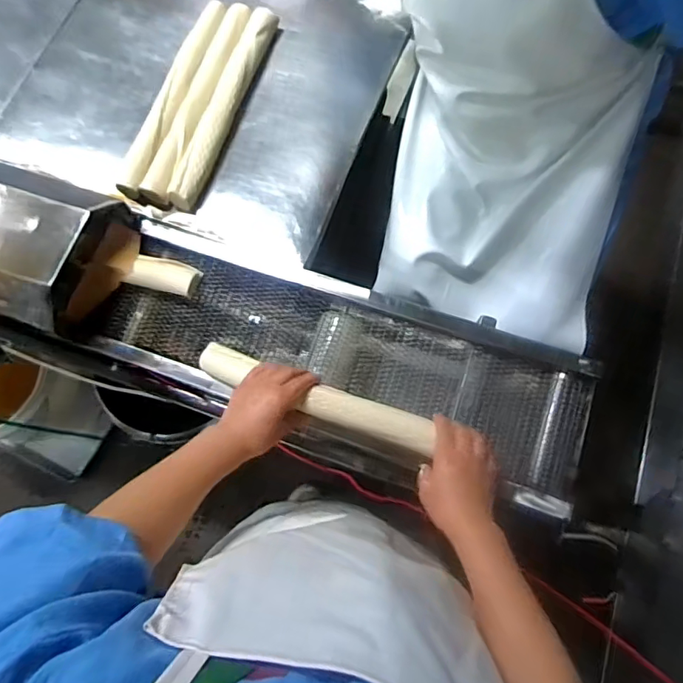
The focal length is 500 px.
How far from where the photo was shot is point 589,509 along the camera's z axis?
4.152 feet

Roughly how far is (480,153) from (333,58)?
311mm

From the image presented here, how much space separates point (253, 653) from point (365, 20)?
3.291ft

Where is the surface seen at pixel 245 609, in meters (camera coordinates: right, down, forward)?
(-0.058, 0.161, 0.300)

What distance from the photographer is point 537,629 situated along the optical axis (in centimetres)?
45.3

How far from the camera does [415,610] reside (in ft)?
1.090

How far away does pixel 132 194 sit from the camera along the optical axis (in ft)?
2.604

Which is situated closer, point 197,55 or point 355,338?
point 355,338

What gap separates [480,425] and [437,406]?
0.065 metres

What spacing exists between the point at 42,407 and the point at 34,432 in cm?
14.2

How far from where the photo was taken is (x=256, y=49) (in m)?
0.846

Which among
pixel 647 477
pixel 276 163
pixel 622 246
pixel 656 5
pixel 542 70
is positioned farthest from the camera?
pixel 622 246

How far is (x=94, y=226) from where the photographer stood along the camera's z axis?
0.678 metres

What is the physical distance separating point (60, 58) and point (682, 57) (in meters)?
1.598

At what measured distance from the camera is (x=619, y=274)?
151.1 centimetres

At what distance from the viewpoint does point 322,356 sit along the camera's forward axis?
0.734m

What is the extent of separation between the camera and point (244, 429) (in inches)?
23.67

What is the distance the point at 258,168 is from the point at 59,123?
361 millimetres

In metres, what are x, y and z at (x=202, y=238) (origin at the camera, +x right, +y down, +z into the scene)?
(-0.220, -0.163, 0.789)

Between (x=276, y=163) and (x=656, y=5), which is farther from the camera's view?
(x=276, y=163)

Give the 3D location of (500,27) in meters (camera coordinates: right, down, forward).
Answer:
(0.216, -0.427, 0.681)

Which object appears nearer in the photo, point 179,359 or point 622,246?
point 179,359

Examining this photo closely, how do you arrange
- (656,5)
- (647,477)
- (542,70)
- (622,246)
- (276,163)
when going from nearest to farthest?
(656,5) < (542,70) < (276,163) < (647,477) < (622,246)
